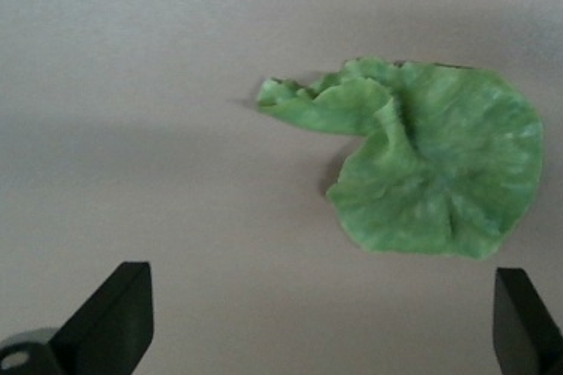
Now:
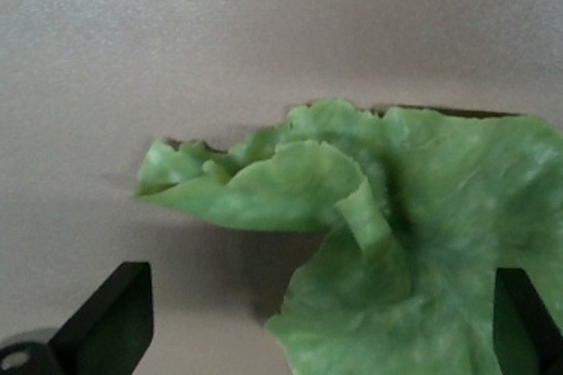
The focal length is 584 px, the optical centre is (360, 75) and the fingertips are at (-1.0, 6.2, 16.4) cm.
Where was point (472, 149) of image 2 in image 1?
[452, 85]
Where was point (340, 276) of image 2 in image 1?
[373, 160]
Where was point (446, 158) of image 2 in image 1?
[437, 90]
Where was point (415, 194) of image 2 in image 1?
[418, 113]
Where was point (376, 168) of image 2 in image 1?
[396, 98]
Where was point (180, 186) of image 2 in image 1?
[282, 104]
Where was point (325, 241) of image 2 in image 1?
[365, 140]
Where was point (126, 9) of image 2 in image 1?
[252, 1]
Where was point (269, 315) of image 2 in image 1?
[329, 185]
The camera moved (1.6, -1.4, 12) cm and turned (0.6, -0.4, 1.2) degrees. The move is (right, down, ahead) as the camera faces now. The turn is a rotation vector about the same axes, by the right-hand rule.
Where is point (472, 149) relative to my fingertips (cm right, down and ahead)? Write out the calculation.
In image 1: (452, 85)
Lens distortion: small
With the camera's turn undone = (452, 85) rotated by (-0.6, 0.4, -1.2) degrees = (456, 89)
Disparity in y = 89 − 149 = -60 px
Pixels from centre = 89 − 75 = 14 px
Depth = (focal length × move down − pixels from centre × move ahead) ÷ disparity = (584 × (-1.4) − 14 × 12) ÷ (-60) = (-817.6 − 168) ÷ (-60) = -985.6 ÷ (-60) = 16.4 cm
Right of the camera = (x − centre x) × depth ÷ focal length = (472 − 360) × 16.4 ÷ 584 = 3.1 cm
Down from the camera = (y − centre y) × depth ÷ focal length = (149 − 75) × 16.4 ÷ 584 = 2.1 cm
Offset = (right, down, depth) − fingertips = (3.1, 2.1, 16.4) − (-1.0, 6.2, 16.4) = (4.1, -4.1, 0.0) cm
Between the fingers? no
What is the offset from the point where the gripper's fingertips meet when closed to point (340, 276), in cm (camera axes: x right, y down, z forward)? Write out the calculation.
In image 1: (373, 160)
Lens distortion: small
With the camera's turn undone = (373, 160) rotated by (-0.6, 0.4, -1.2) degrees = (379, 166)
Disparity in y = 166 − 276 = -110 px
Pixels from centre = 166 − 75 = 91 px
Depth = (focal length × move down − pixels from centre × move ahead) ÷ disparity = (584 × (-1.4) − 91 × 12) ÷ (-110) = (-817.6 − 1092) ÷ (-110) = -1909.6 ÷ (-110) = 17.4 cm
Right of the camera = (x − centre x) × depth ÷ focal length = (340 − 360) × 17.4 ÷ 584 = -0.6 cm
Down from the camera = (y − centre y) × depth ÷ focal length = (276 − 75) × 17.4 ÷ 584 = 6.0 cm
Offset = (right, down, depth) − fingertips = (-0.6, 6.0, 17.4) − (-1.0, 6.2, 16.4) = (0.4, -0.2, 1.0) cm
Between the fingers? maybe
